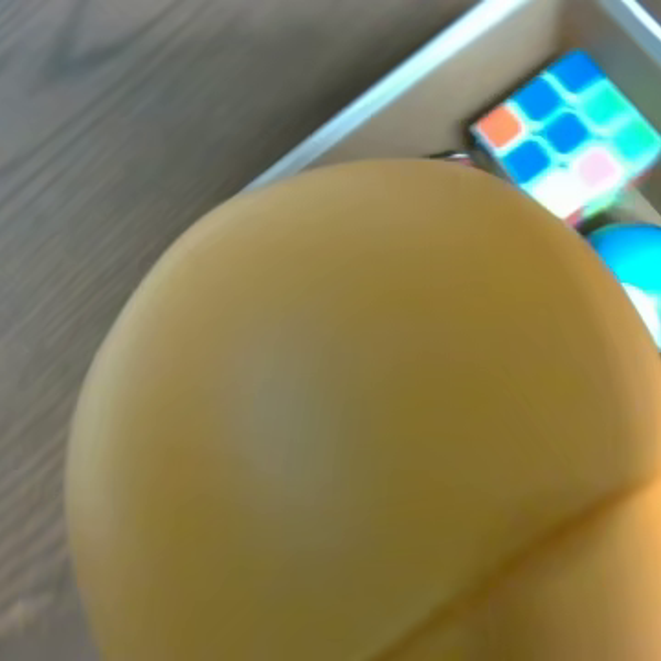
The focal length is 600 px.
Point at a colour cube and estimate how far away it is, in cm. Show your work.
Pixel: (573, 144)
Edges: (521, 86), (618, 194)
Size in the image = √((618 - 521)² + (194 - 86)²) = 145 px
True size ≈ 6.1 cm
Depth = focal length · true size / size in the image = 600 · 6.1 / 145 = 25.2 cm
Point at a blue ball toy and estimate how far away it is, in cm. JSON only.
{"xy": [654, 265], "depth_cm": 24.9}
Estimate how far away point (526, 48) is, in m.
0.248
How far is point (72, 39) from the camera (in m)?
0.376
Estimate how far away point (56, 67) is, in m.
0.376
